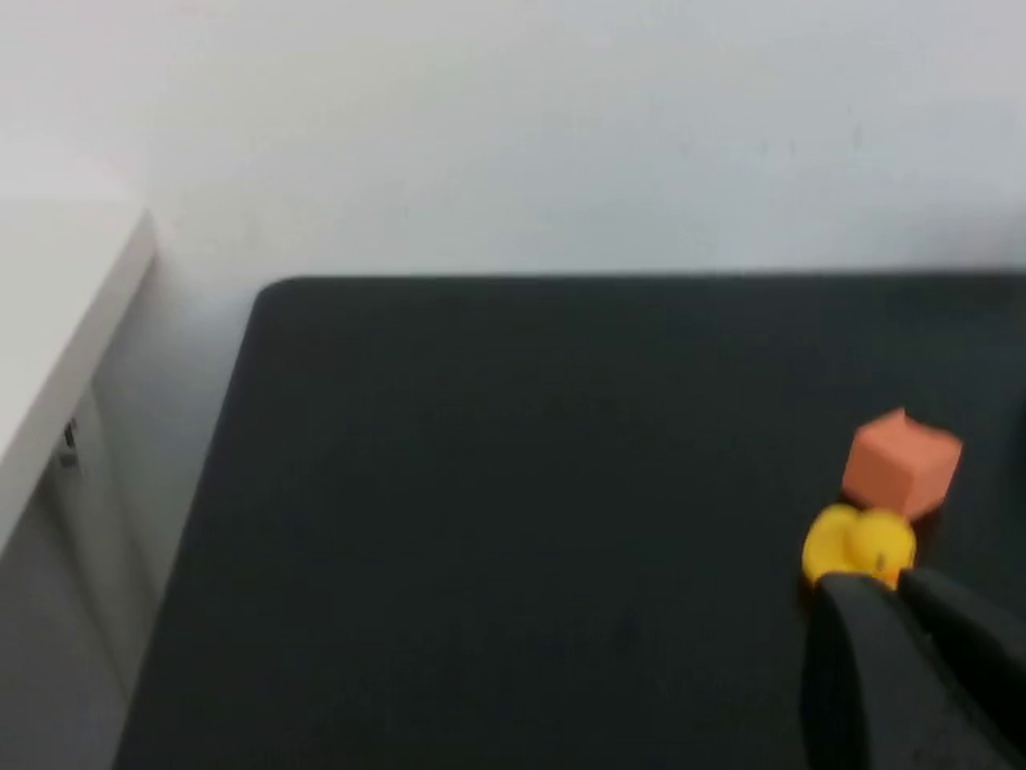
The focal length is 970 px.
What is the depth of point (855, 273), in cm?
72.3
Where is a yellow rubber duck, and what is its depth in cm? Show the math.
Pixel: (845, 541)
Opposite edges: (804, 542), (915, 549)
Size in pixels = √((915 − 804)² + (549 − 542)²) = 111 px
Real size ≈ 5.4 cm
Depth = focal length × real size ÷ size in pixels = 970 × 5.4 ÷ 111 = 47.2 cm
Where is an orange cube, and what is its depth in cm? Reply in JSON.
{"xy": [903, 461], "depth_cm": 48.4}
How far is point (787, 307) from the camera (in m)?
0.68
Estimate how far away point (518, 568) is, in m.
0.46
